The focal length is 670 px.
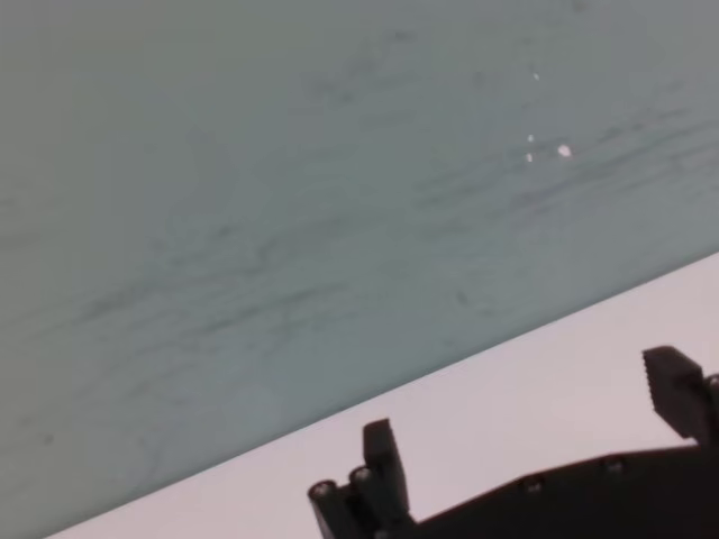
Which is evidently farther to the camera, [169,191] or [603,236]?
[603,236]

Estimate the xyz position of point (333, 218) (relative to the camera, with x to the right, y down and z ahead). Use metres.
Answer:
(-0.024, -0.044, 0.471)

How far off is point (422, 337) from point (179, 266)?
184mm

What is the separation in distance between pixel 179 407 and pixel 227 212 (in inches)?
5.77

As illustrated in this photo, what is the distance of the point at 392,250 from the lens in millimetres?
485

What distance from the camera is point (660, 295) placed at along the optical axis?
0.504 meters

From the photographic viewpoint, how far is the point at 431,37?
449 mm

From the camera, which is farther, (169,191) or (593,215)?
(593,215)

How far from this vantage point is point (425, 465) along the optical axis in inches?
16.38

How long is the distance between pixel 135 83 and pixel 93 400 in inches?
8.57

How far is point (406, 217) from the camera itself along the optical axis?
48.0 centimetres

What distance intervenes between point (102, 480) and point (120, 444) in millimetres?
31

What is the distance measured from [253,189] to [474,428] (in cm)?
21.5

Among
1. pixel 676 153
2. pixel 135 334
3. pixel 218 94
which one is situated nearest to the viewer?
pixel 218 94

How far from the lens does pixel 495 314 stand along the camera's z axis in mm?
515

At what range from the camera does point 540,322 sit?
0.525 m

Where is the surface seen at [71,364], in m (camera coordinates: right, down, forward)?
(-0.203, 0.056, 0.466)

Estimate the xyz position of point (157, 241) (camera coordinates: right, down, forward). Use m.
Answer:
(-0.140, -0.027, 0.453)

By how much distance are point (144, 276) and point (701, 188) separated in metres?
0.414

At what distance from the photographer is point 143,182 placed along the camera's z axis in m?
0.441

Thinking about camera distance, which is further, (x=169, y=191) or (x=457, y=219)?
(x=457, y=219)

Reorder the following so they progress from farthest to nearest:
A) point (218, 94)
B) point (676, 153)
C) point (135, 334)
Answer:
point (676, 153) > point (135, 334) > point (218, 94)

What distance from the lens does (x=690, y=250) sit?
53.2 cm
